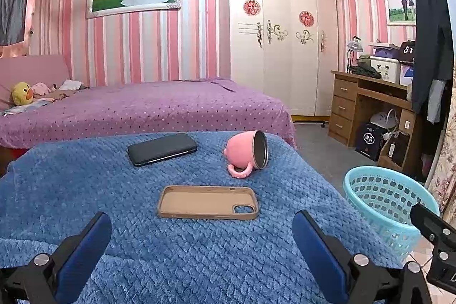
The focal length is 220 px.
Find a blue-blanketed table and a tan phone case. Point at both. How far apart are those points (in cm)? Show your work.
Blue-blanketed table: at (183, 282), depth ≈ 19.9 cm
Tan phone case: at (207, 202), depth ≈ 33.9 cm
Difference across the image ≈ 6.4 cm
Depth difference = 33.9 − 19.9 = 14.0 cm
Total distance = √(difference across the image² + depth difference²) = √(6.4² + 14.0²) = 15.4 cm
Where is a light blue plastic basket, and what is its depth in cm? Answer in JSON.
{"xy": [386, 207], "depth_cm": 40.4}
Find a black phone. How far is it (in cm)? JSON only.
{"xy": [161, 148], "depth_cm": 49.3}
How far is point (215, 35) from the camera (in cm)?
274.1
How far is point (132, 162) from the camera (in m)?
0.456
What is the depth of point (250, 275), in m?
0.208
